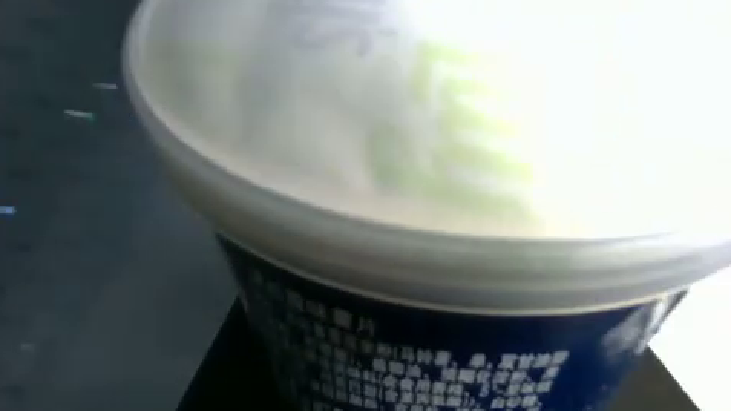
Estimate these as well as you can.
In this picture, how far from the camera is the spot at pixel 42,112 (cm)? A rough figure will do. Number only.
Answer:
28
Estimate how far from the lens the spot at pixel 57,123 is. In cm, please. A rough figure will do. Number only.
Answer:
29
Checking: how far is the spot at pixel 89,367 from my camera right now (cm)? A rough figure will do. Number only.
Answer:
27
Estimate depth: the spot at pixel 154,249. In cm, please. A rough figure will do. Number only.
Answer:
33
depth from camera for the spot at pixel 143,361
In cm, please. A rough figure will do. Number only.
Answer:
27
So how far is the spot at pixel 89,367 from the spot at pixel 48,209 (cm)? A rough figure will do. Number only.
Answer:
9
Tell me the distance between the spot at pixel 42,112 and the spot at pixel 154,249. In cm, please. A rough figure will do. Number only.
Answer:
10
